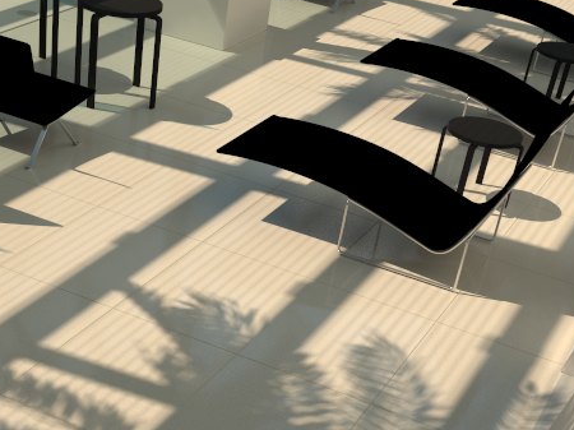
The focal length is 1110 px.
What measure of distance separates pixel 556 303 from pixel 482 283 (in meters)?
0.49

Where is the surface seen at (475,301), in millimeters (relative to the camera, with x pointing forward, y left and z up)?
(7321, -1206, -557)

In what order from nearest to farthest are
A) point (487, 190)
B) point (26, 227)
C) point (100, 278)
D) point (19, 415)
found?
point (19, 415) → point (100, 278) → point (26, 227) → point (487, 190)

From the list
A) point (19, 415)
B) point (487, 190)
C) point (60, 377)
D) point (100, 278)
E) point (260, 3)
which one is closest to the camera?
point (19, 415)

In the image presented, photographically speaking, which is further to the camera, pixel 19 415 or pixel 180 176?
pixel 180 176

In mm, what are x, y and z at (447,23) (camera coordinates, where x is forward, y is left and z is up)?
(13406, -1750, 2032)

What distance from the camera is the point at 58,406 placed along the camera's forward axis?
219 inches

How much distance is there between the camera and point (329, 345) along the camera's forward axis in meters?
6.54

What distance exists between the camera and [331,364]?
20.8 feet

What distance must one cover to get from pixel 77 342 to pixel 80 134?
3086 millimetres

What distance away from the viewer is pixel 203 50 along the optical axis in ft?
37.0

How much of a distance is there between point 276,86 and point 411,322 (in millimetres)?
4172

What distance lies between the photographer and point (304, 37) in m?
12.1

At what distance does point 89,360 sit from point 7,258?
124 cm

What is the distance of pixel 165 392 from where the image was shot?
5.82 metres

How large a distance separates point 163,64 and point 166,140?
1.85 metres

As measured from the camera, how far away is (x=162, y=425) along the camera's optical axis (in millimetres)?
5541

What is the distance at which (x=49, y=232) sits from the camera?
24.0 ft

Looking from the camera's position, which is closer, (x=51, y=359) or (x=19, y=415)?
(x=19, y=415)

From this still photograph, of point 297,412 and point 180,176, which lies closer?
point 297,412

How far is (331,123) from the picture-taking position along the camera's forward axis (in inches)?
392

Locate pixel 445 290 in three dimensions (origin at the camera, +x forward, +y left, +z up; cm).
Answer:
(741, -103, -49)

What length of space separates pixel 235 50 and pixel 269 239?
4086mm
